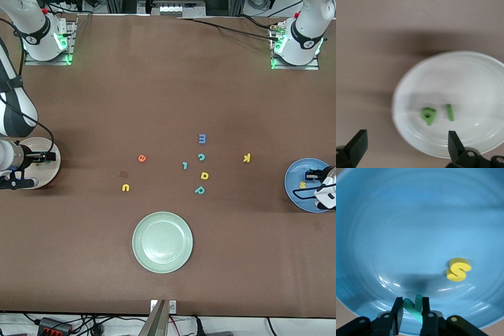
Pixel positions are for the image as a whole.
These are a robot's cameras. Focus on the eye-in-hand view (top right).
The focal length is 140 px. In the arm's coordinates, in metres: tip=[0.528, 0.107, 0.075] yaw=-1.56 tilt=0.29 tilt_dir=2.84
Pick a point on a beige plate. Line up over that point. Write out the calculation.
Beige plate: pixel (488, 79)
Spot straight below the gripper: (415, 101)
Offset right in the image ≈ 0.112 m
Offset up in the image ≈ 0.042 m
Image right, in the arm's axes = (cos(yaw), sin(yaw)) = (cos(-1.56), sin(-1.56)) = (0.011, -1.000)
Image up, in the arm's axes = (-sin(yaw), cos(yaw)) = (1.000, 0.011)
Move = offset right × image right + offset up × image up = 0.112 × (0.011, -1.000) + 0.042 × (1.000, 0.011) = (0.043, -0.112) m
Goal = tip + move = (0.528, 0.107) + (0.043, -0.112) = (0.571, -0.005) m
Length of the move = √(0.043² + (-0.112)²) = 0.120 m
Already lined up (within 0.02 m)? 0.120 ≥ 0.02, so no
